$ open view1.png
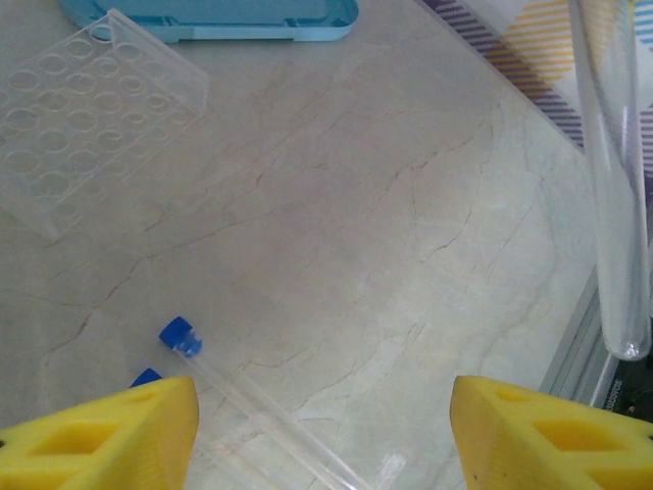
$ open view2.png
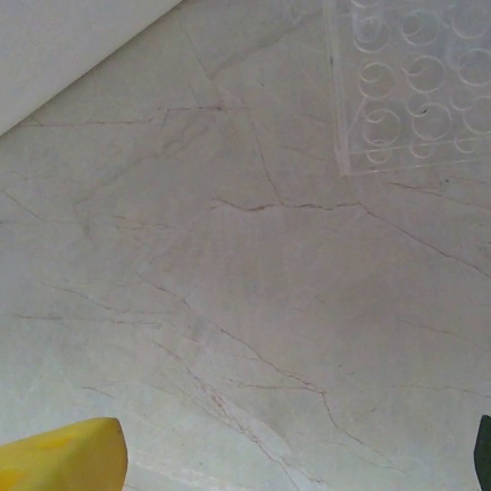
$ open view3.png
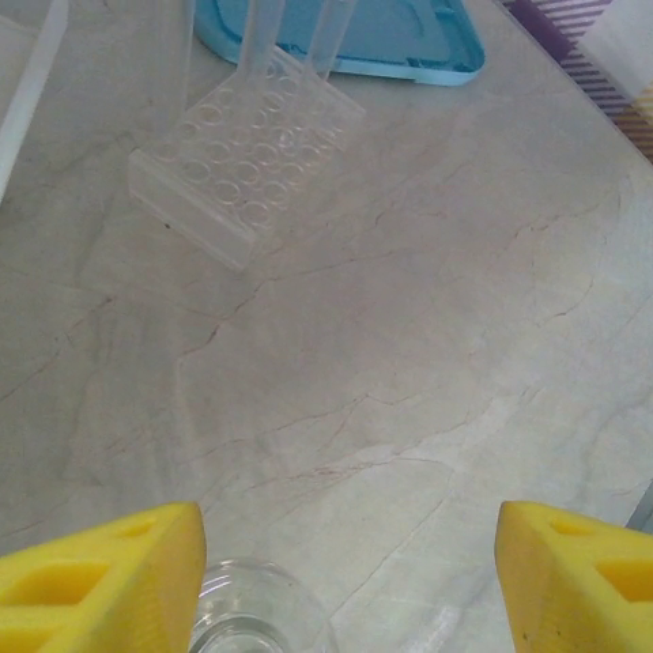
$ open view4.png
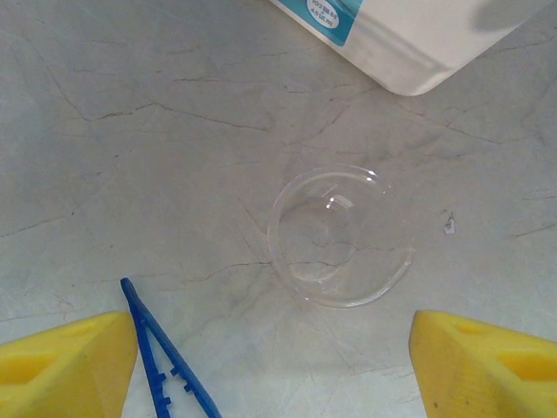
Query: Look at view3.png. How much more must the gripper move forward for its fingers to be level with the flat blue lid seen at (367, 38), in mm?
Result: 411
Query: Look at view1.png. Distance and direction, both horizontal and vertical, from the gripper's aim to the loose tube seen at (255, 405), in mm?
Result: 36 to the left, 101 down
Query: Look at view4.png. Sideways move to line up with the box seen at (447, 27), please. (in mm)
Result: 62 to the right
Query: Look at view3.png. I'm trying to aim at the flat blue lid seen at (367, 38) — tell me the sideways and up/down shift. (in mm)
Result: 18 to the right, 94 up
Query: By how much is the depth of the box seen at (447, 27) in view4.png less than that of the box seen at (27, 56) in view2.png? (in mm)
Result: 65
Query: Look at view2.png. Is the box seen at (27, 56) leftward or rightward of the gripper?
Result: left
